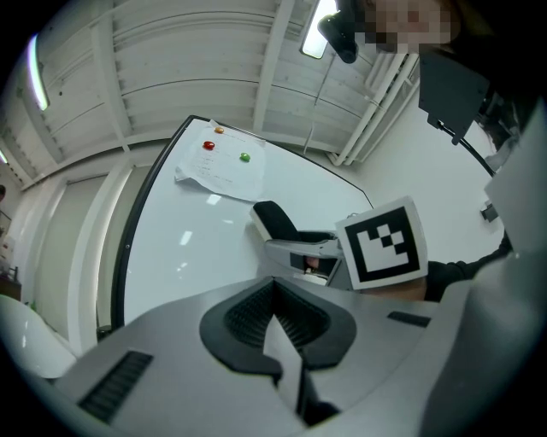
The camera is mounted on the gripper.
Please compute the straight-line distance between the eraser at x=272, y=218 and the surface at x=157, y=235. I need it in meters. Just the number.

0.186

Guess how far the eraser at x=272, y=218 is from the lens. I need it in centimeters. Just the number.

21.5

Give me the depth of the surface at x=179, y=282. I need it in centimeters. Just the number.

14.5

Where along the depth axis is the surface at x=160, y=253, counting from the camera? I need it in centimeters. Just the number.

15.0

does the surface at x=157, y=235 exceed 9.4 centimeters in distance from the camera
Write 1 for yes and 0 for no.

1

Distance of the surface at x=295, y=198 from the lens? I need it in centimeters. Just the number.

36.3

